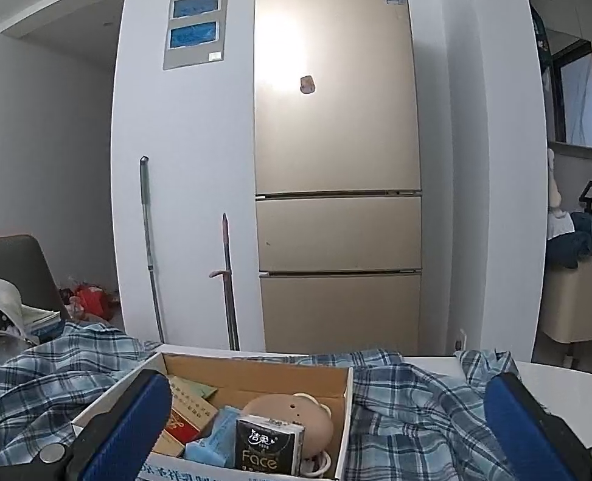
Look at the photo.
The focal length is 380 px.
Question: How far does the point at <49, 222> lie from the point of view of this shot? Tell me briefly.
Answer: About 2.72 m.

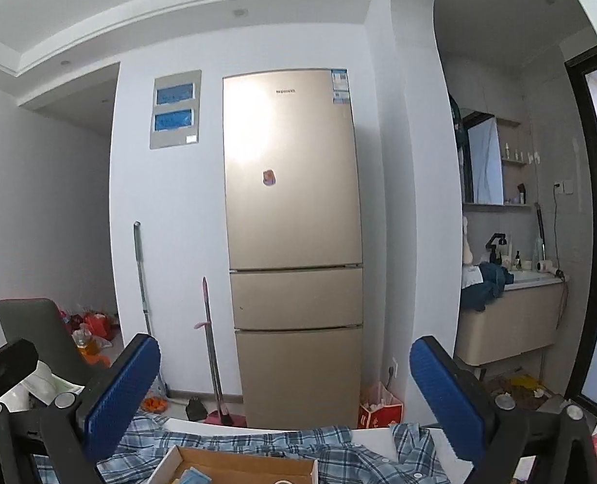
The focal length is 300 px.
Question: How far does the point at <235, 143> lie from the point of view of this shot? Tell me briefly.
Answer: About 1.12 m.

